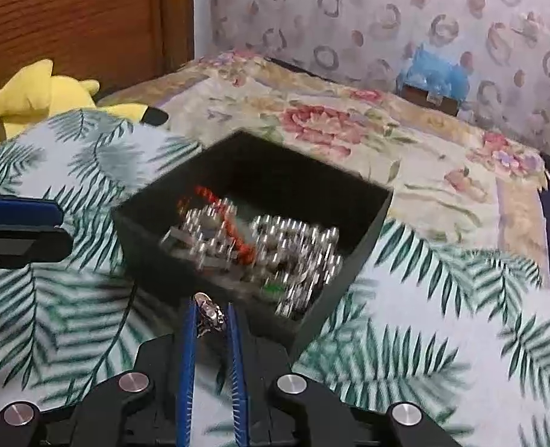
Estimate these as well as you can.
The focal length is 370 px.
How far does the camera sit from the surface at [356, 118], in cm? 116 centimeters
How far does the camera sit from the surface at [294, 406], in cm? 8 centimeters
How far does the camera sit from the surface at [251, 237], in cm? 25 centimeters
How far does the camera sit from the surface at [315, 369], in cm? 20 centimeters
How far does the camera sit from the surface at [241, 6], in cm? 198 centimeters
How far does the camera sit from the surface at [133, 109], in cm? 74 centimeters
